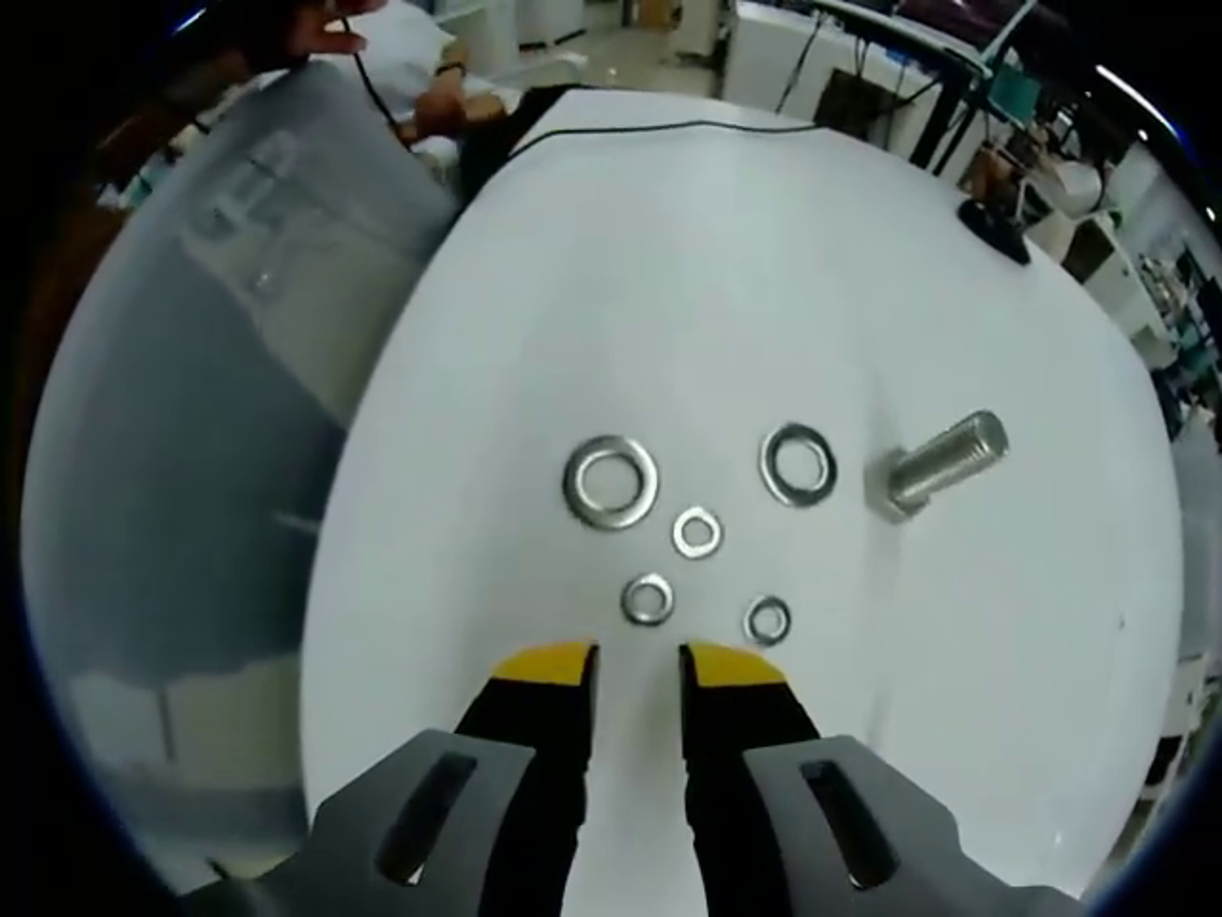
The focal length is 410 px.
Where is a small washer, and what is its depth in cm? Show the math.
Pixel: (650, 598)
Endpoints: (621, 599), (673, 599)
Span in the image = 673 - 621 = 52 px
Real span ~ 1.8 cm
Distance = focal length * real span / span in the image = 410 * 1.8 / 52 = 14.2 cm
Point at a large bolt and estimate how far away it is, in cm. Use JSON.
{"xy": [936, 465], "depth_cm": 11.2}
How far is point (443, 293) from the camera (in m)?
0.18
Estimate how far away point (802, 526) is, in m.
0.15
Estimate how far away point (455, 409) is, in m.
0.16
